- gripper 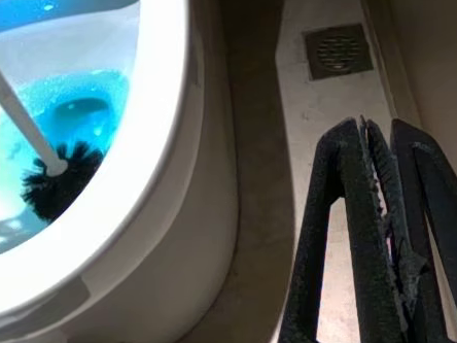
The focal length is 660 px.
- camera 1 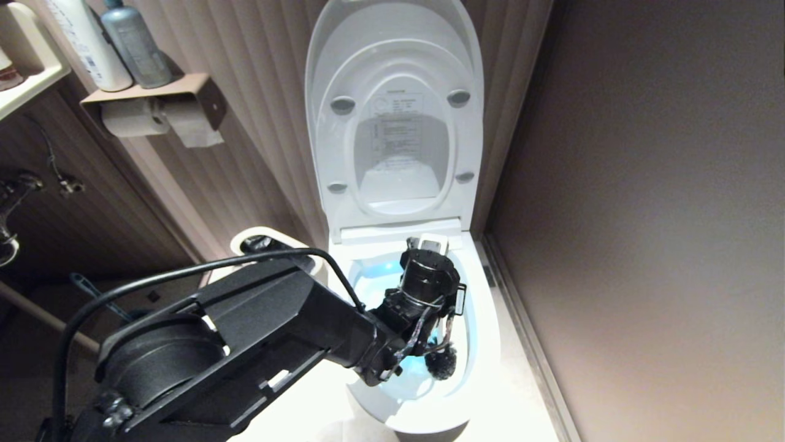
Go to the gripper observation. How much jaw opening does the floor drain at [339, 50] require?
Approx. 101 mm.
